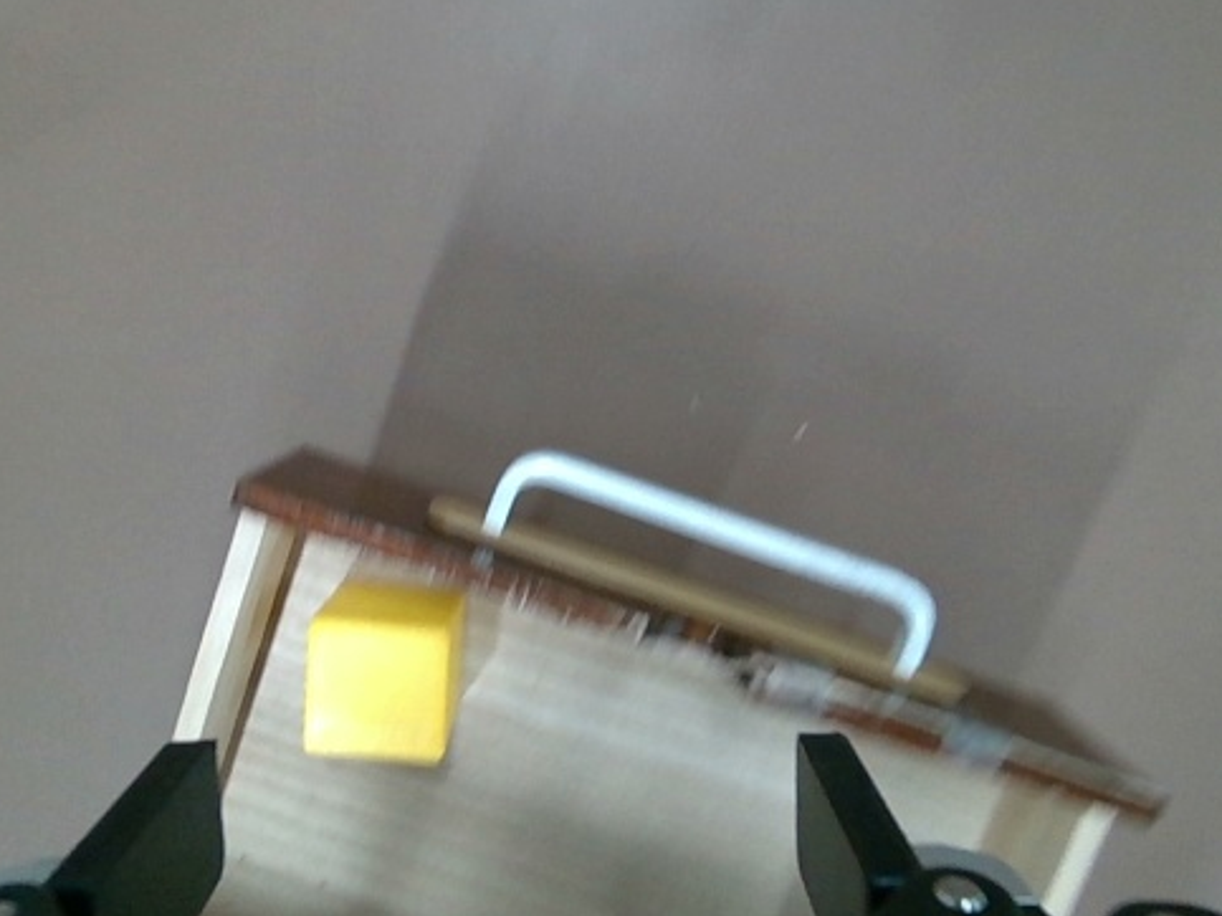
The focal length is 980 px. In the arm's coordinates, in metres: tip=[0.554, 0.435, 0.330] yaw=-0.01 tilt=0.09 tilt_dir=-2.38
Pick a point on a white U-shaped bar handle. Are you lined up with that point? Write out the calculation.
White U-shaped bar handle: at (562, 471)
Spot straight below the gripper: (571, 471)
Offset right in the picture: about -0.003 m
Offset up in the picture: about 0.000 m
Picture right, in the arm's axes = (cos(yaw), sin(yaw)) = (cos(-0.01), sin(-0.01)) = (1.000, -0.010)
Picture up, in the arm's axes = (-sin(yaw), cos(yaw)) = (0.010, 1.000)
Move = offset right * picture right + offset up * picture up = -0.003 * (1.000, -0.010) + 0.000 * (0.010, 1.000) = (-0.003, 0.000) m
Goal = tip + move = (0.554, 0.435) + (-0.003, 0.000) = (0.551, 0.435) m
Distance to move = sqrt((-0.003)^2 + 0.000^2) = 0.003 m
Lined up (within 0.02 m)? 0.003 < 0.02, so yes
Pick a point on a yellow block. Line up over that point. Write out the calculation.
Yellow block: at (383, 641)
Spot straight below the gripper: (571, 471)
Offset right in the picture: about -0.064 m
Offset up in the picture: about -0.055 m
Picture right, in the arm's axes = (cos(yaw), sin(yaw)) = (cos(-0.01), sin(-0.01)) = (1.000, -0.010)
Picture up, in the arm's axes = (-sin(yaw), cos(yaw)) = (0.010, 1.000)
Move = offset right * picture right + offset up * picture up = -0.064 * (1.000, -0.010) + (-0.055) * (0.010, 1.000) = (-0.065, -0.054) m
Goal = tip + move = (0.554, 0.435) + (-0.065, -0.054) = (0.489, 0.381) m
Distance to move = sqrt((-0.065)^2 + (-0.054)^2) = 0.085 m
Lined up before the move (within 0.02 m)? 0.085 >= 0.02, so no
